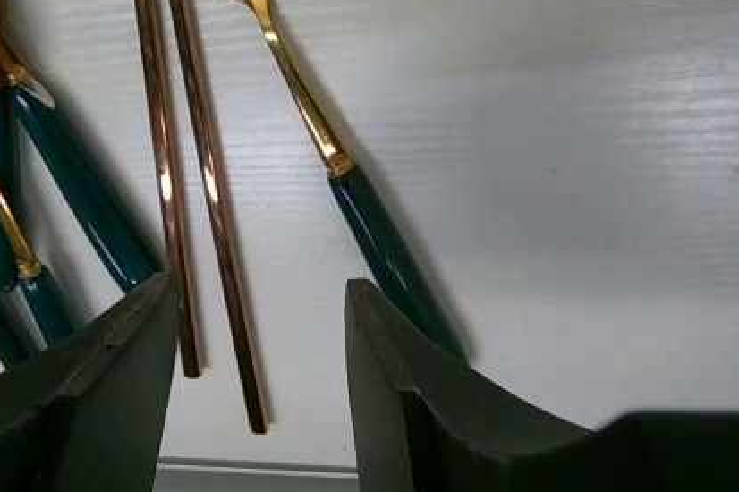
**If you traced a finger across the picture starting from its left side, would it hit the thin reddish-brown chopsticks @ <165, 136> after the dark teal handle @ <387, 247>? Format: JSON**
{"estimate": "no"}

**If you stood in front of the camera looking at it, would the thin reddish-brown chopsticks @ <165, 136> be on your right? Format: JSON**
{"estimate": "yes"}

